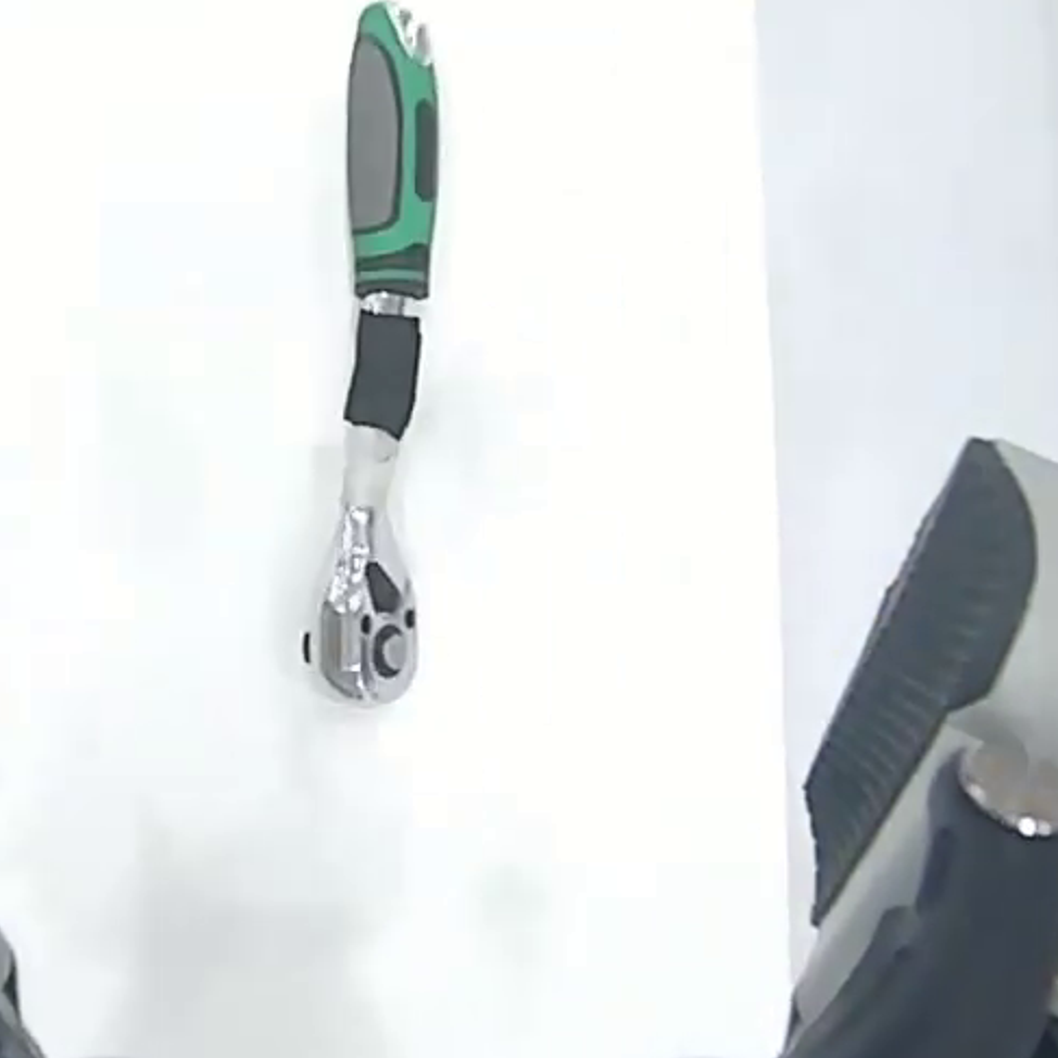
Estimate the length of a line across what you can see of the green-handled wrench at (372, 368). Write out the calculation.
Actual span ≈ 19.4 cm
Opposite edges: (359, 702), (388, 3)
Span in pixels = √((388 - 359)² + (702 - 3)²) = 700 px
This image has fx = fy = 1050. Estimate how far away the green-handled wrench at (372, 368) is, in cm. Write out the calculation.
Distance = focal length · actual span / span in pixels = 1050 · 19.4 / 700 = 29.1 cm
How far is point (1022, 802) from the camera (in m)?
0.068
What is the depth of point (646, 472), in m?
0.323
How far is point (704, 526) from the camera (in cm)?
32.5
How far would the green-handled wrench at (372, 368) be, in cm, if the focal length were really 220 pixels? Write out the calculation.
Distance = focal length · actual span / span in pixels = 220 · 19.4 / 700 = 6.1 cm
